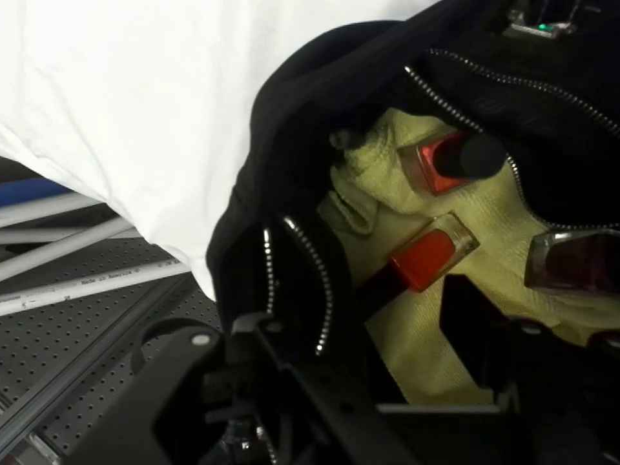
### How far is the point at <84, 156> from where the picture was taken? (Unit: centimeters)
Roughly 42.8 cm from the viewpoint.

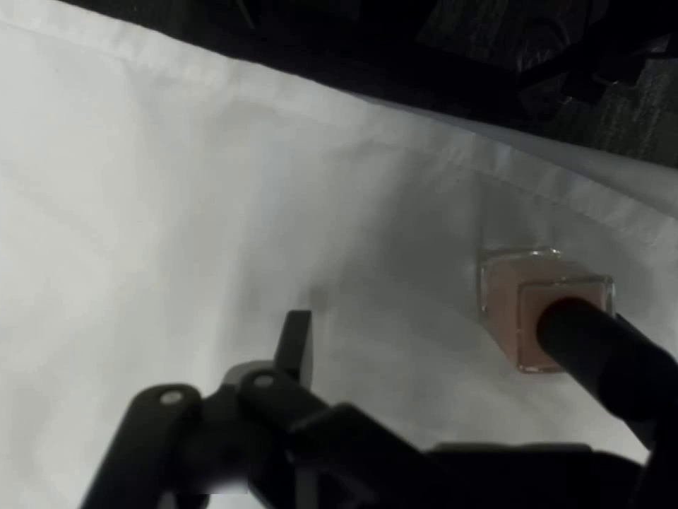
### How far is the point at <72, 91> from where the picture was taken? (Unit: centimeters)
Roughly 17.2 cm from the viewpoint.

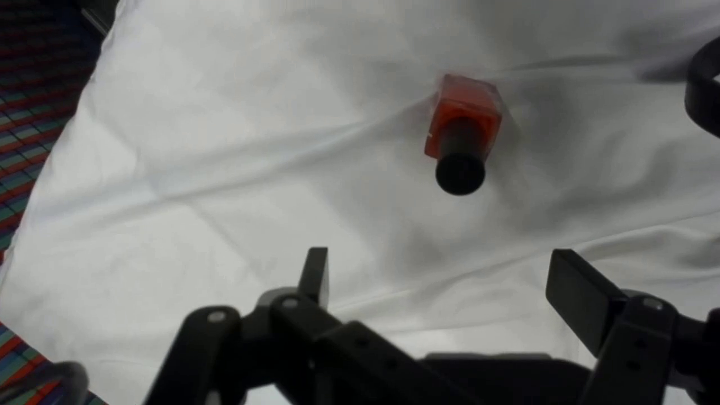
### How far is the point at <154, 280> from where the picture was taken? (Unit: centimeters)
Roughly 32.0 cm from the viewpoint.

